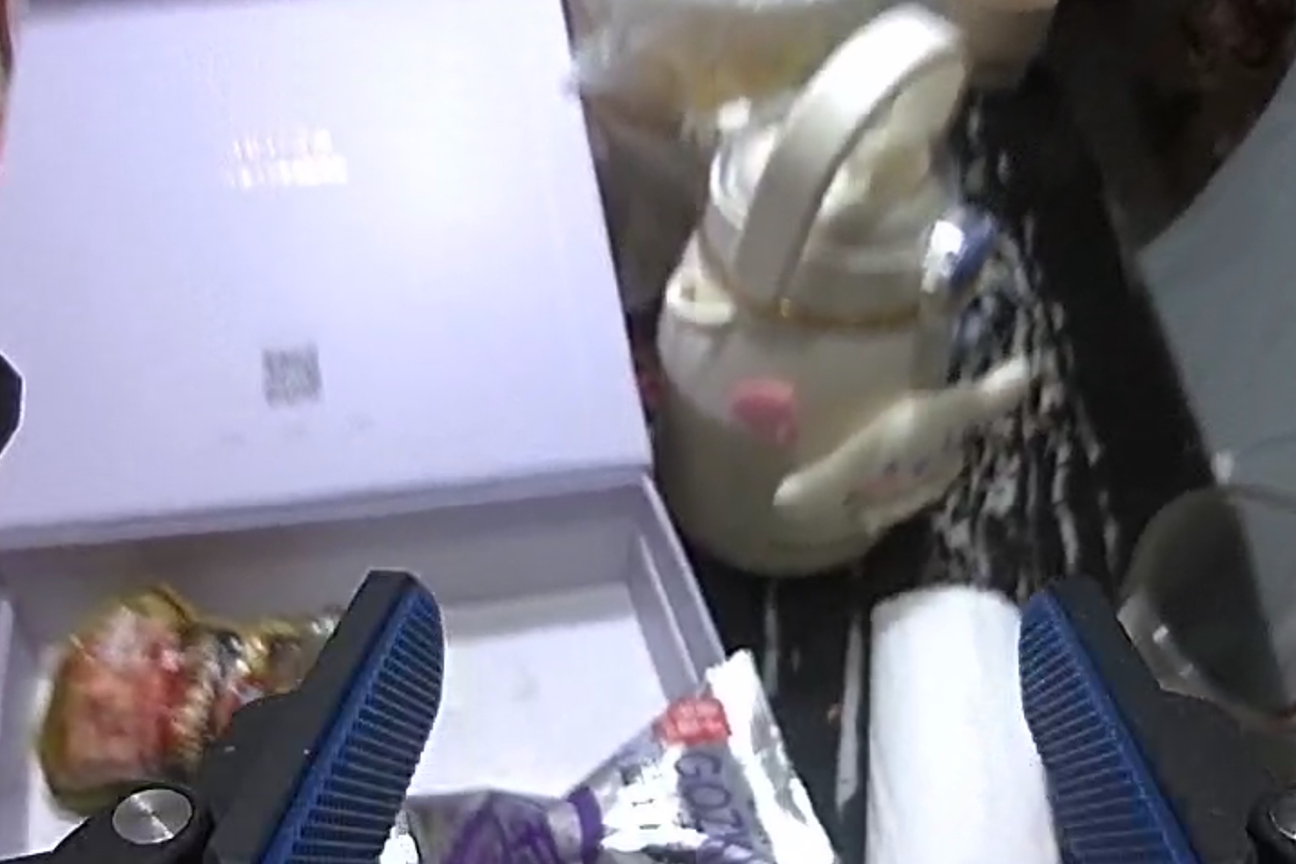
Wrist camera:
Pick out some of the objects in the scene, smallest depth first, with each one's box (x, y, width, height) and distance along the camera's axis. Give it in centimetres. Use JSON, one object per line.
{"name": "gold wrapped snack", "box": [36, 587, 301, 224], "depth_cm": 26.9}
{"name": "white kettle", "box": [658, 7, 373, 567], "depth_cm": 32.2}

